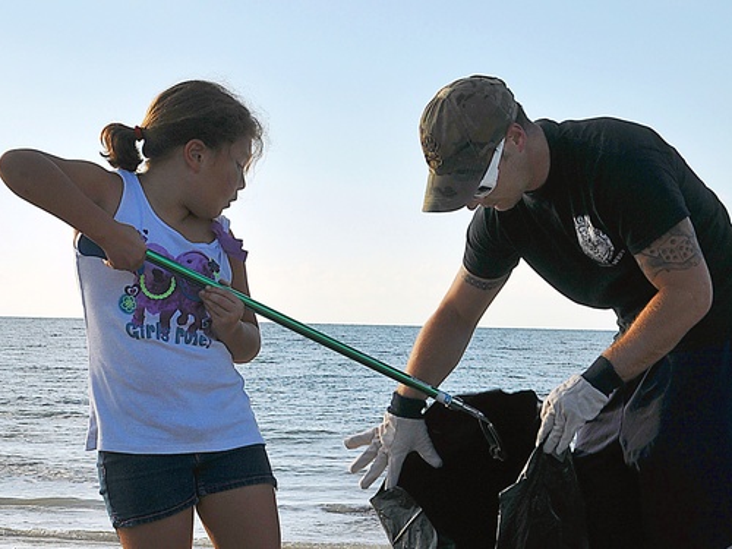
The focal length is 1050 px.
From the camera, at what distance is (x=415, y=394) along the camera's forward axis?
115 inches

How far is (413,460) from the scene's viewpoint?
9.80 ft

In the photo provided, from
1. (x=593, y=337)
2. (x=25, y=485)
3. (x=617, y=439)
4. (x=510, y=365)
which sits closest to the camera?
(x=617, y=439)

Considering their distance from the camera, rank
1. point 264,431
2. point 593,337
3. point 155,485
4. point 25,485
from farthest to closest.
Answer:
point 593,337 → point 264,431 → point 25,485 → point 155,485

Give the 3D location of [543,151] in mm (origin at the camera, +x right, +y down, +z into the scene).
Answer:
(428, -296, 2527)

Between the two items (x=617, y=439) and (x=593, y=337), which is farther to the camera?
(x=593, y=337)

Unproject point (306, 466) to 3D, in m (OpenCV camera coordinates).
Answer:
(-0.50, 1.63, 8.97)

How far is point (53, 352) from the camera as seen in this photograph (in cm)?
2947

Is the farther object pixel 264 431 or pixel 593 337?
pixel 593 337

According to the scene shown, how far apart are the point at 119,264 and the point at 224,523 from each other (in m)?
0.63

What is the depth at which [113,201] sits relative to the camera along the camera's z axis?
2320 mm

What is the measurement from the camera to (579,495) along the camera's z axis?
2606mm

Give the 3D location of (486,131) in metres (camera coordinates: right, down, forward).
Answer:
(0.28, -0.33, 2.45)

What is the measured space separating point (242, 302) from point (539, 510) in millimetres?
892

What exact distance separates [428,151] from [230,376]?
2.37 ft

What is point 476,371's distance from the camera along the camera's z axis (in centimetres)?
2545

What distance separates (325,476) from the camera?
8247 mm

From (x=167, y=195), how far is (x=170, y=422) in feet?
1.69

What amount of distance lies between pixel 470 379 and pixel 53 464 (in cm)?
1547

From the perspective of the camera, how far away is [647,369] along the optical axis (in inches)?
104

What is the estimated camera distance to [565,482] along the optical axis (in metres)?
2.59

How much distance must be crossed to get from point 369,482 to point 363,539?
9.50 feet
